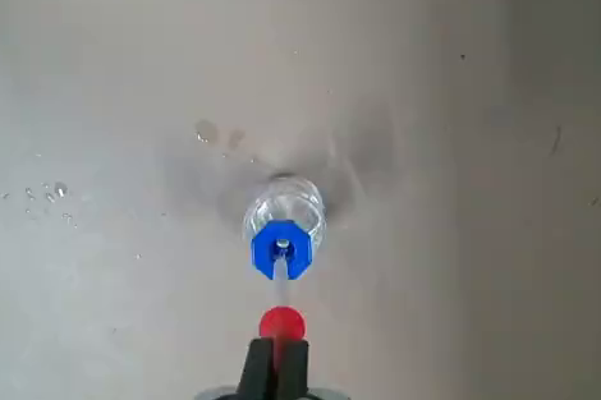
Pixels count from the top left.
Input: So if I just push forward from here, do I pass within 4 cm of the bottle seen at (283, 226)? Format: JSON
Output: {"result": true}
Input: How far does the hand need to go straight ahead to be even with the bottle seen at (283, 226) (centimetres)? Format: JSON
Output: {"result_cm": 13.5}
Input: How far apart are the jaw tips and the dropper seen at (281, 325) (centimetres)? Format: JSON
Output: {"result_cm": 1.3}
